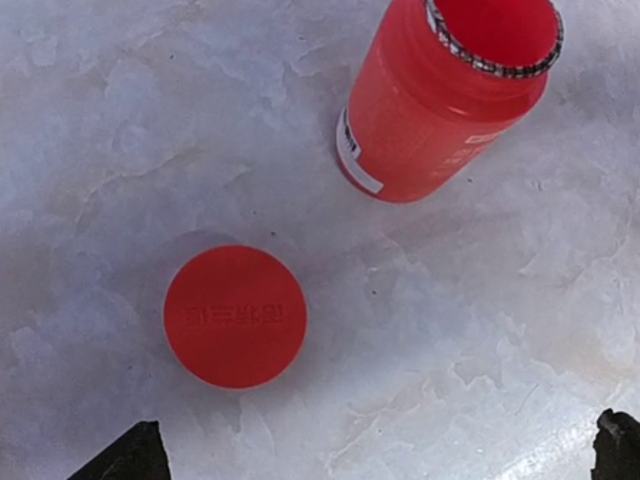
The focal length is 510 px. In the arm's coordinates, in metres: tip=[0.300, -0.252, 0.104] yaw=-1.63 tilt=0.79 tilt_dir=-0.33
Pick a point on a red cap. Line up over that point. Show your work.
Red cap: at (235, 307)
Spot straight below the gripper: (314, 406)
Offset right in the image ≈ -0.030 m
Offset up in the image ≈ 0.036 m
Image right, in the arm's axes = (cos(yaw), sin(yaw)) = (cos(-1.63), sin(-1.63)) = (-0.059, -0.998)
Image up, in the arm's axes = (-sin(yaw), cos(yaw)) = (0.998, -0.059)
Move = offset right * image right + offset up * image up = -0.030 * (-0.059, -0.998) + 0.036 * (0.998, -0.059) = (0.038, 0.028) m
New position = tip + move = (0.300, -0.252) + (0.038, 0.028) = (0.338, -0.224) m
Distance to move = sqrt(0.038^2 + 0.028^2) = 0.047 m
Lined up already (within 0.02 m)? 0.047 >= 0.02, so no
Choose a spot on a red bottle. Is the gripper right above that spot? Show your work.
Red bottle: at (467, 43)
Spot straight below the gripper: (314, 406)
Offset right in the image ≈ 0.023 m
Offset up in the image ≈ 0.093 m
Image right, in the arm's axes = (cos(yaw), sin(yaw)) = (cos(-1.63), sin(-1.63)) = (-0.059, -0.998)
Image up, in the arm's axes = (-sin(yaw), cos(yaw)) = (0.998, -0.059)
Move = offset right * image right + offset up * image up = 0.023 * (-0.059, -0.998) + 0.093 * (0.998, -0.059) = (0.091, -0.028) m
New position = tip + move = (0.300, -0.252) + (0.091, -0.028) = (0.391, -0.280) m
Distance to move = sqrt(0.091^2 + (-0.028)^2) = 0.095 m
Lined up (within 0.02 m)? 0.095 >= 0.02, so no
